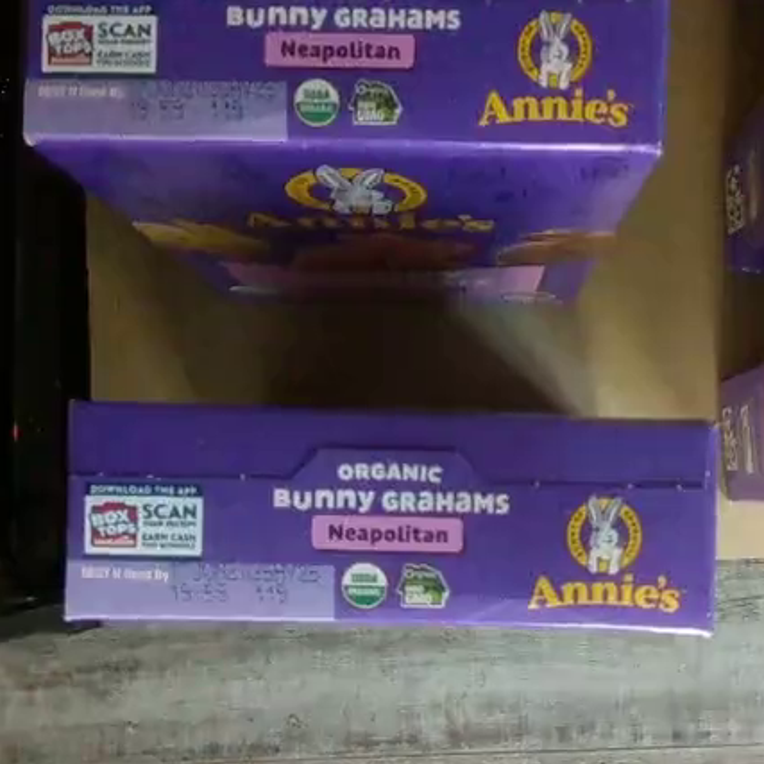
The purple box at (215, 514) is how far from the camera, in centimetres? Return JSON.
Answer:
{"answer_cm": 22.5}
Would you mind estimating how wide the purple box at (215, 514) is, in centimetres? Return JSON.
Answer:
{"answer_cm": 4.3}
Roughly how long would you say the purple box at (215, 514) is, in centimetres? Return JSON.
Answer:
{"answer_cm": 13.4}
